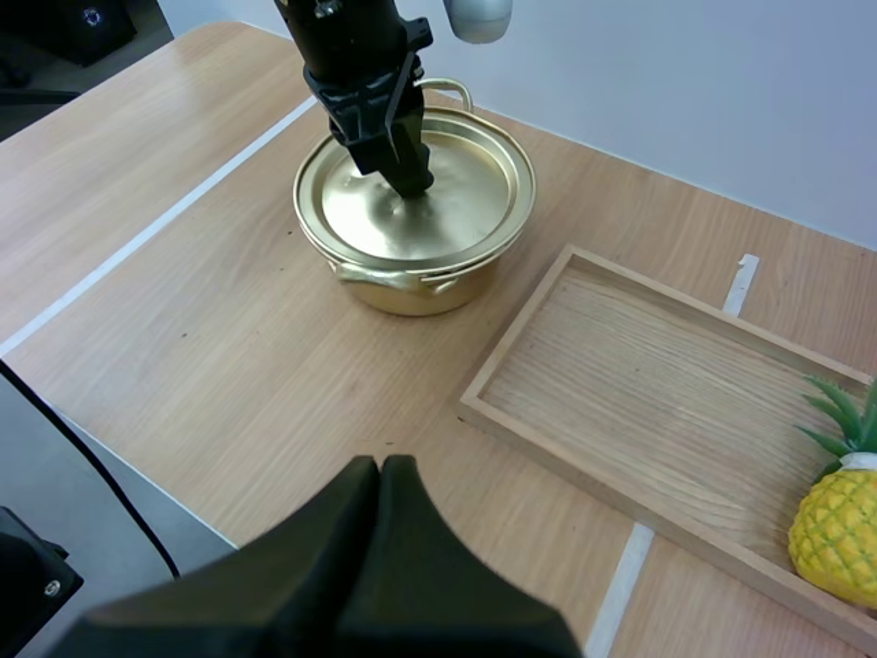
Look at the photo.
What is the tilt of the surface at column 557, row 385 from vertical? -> 90 degrees
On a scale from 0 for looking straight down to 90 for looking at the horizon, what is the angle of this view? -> 34 degrees
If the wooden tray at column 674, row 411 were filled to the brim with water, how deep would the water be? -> 0.6 inches
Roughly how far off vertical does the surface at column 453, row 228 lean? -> 84 degrees
